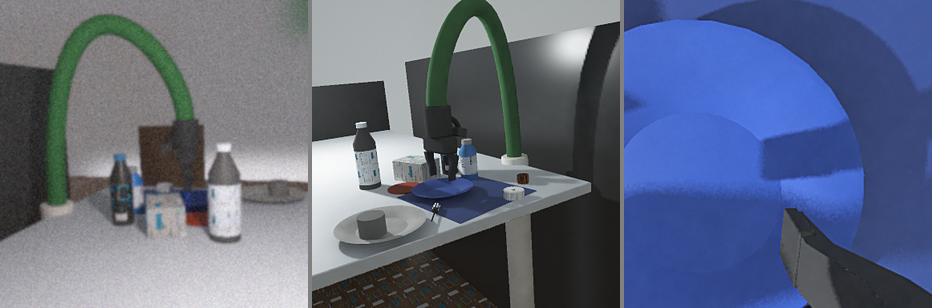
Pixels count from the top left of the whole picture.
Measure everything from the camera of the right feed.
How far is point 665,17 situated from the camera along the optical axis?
129mm

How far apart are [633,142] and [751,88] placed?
64mm

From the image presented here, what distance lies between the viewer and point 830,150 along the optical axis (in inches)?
5.49

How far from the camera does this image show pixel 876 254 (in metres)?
0.175

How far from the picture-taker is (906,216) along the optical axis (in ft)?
0.569

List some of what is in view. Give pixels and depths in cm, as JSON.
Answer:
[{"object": "plate", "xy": [693, 174], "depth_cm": 14.0}]

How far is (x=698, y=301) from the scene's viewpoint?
0.481 ft

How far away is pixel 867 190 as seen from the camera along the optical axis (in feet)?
0.543

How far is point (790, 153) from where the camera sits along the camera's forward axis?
0.144m

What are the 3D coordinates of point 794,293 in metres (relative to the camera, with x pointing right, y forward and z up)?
(0.009, 0.150, -0.078)

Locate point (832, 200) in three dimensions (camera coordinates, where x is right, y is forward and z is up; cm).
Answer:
(2.6, 14.6, -2.4)

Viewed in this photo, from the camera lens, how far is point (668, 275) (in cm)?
14.6
